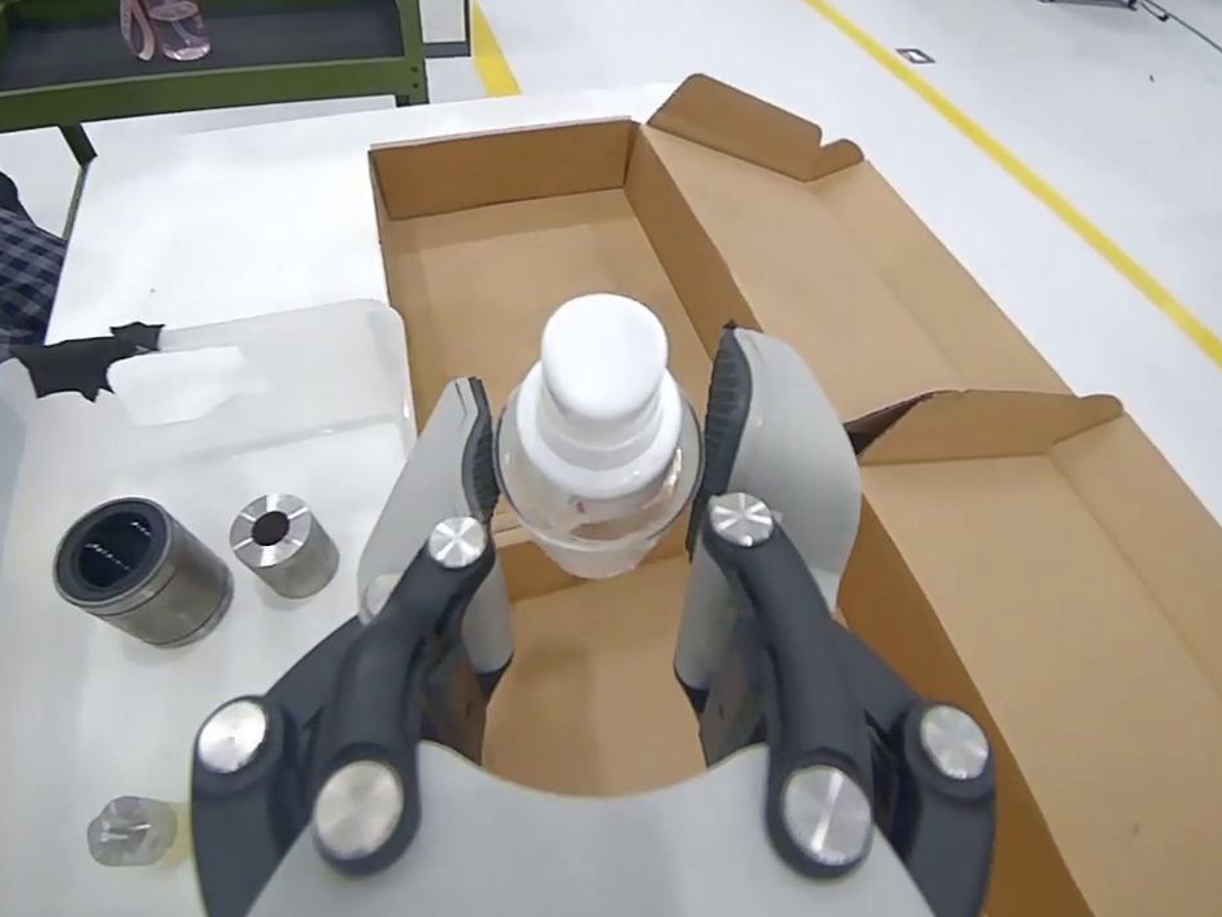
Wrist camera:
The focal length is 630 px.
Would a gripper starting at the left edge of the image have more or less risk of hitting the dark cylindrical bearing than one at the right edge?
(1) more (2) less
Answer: 1
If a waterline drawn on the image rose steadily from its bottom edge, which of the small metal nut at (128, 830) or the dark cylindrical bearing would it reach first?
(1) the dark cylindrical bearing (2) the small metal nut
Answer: 2
